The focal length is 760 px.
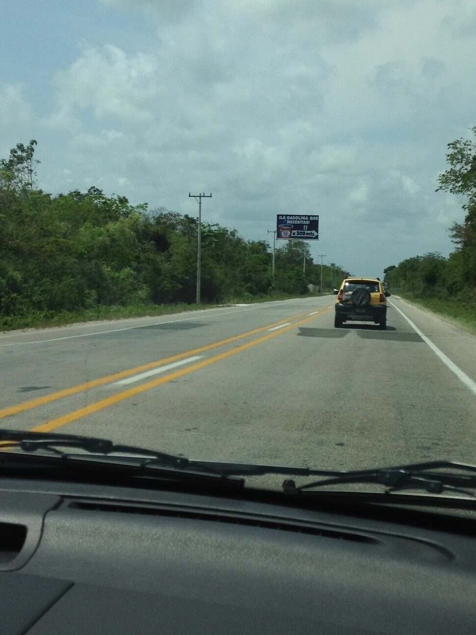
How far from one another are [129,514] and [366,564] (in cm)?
98

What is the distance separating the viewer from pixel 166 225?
69943 millimetres

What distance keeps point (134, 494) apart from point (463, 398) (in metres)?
7.43

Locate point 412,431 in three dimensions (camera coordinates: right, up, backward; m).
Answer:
(1.72, -1.12, -7.46)

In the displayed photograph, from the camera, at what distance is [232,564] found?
261 cm

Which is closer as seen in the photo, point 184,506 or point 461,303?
point 184,506

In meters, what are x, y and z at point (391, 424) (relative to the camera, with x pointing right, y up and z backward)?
(1.59, -1.10, -7.81)

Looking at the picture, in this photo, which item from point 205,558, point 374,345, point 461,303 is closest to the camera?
point 205,558

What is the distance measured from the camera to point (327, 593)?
2.41 m

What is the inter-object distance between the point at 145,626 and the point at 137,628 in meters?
0.02

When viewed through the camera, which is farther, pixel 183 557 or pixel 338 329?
pixel 338 329

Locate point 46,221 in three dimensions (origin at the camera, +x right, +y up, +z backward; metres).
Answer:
(-9.38, 4.73, -37.04)

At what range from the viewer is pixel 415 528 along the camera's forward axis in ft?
9.80

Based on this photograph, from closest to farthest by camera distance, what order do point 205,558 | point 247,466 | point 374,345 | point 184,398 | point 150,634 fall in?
point 150,634
point 205,558
point 247,466
point 184,398
point 374,345

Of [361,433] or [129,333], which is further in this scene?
[129,333]

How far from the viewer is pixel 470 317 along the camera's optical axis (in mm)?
35880

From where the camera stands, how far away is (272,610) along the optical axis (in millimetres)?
2291

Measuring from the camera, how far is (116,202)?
204ft

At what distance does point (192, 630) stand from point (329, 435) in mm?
5089

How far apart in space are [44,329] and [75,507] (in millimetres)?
20909

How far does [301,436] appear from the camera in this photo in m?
7.01

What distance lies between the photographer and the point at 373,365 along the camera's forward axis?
43.9ft

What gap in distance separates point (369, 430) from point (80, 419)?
2876mm
